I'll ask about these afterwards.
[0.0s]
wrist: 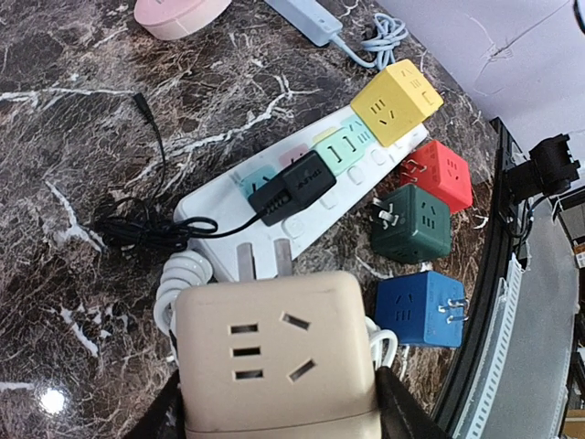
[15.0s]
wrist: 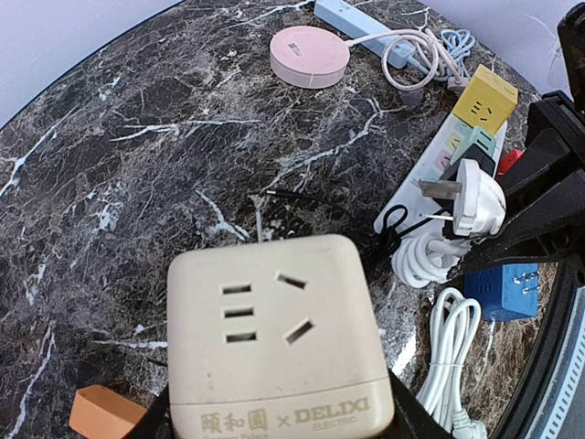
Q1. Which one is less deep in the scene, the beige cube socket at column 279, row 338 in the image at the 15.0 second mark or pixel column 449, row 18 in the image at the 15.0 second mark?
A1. the beige cube socket at column 279, row 338 in the image at the 15.0 second mark

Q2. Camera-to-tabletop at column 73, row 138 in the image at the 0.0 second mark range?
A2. approximately 199 mm

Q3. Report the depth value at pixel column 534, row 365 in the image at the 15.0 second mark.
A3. approximately 264 mm

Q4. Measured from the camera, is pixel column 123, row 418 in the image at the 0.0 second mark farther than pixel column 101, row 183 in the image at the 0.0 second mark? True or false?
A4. false

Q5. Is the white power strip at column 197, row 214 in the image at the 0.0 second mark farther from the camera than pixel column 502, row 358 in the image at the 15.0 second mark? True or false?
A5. false

